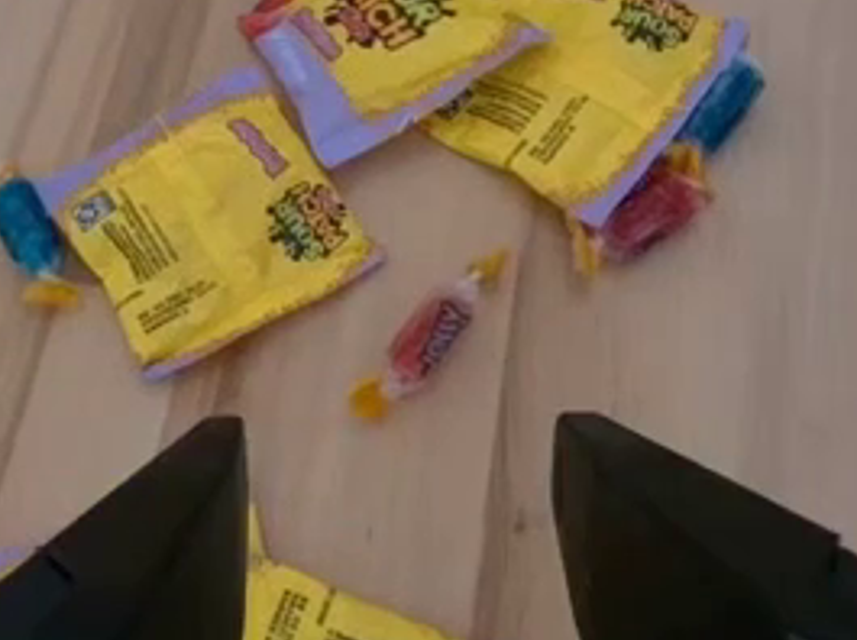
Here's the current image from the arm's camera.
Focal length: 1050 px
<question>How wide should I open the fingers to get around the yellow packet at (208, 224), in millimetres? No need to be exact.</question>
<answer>To fit around the yellow packet at (208, 224), the fingers should spread 72 mm.</answer>
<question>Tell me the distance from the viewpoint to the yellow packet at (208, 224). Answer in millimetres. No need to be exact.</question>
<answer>The range from the camera to the yellow packet at (208, 224) is 309 mm.</answer>
